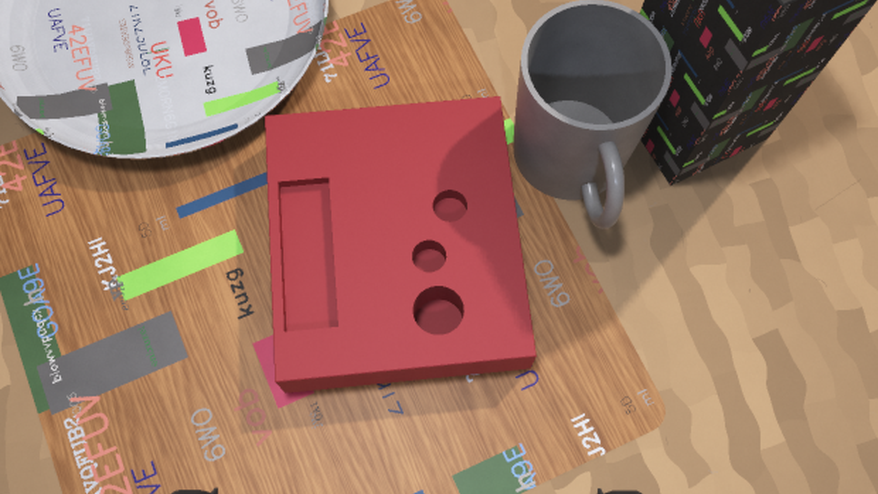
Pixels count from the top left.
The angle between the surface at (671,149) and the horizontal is 90°.
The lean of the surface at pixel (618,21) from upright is 1°.
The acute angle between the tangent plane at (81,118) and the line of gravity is 74°.
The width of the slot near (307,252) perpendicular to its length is 3 cm.
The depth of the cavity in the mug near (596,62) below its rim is 10 cm.
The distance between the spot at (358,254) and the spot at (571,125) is 14 cm.
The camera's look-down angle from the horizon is 69°.
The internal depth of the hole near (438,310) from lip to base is 3 cm.
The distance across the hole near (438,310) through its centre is 3 cm.
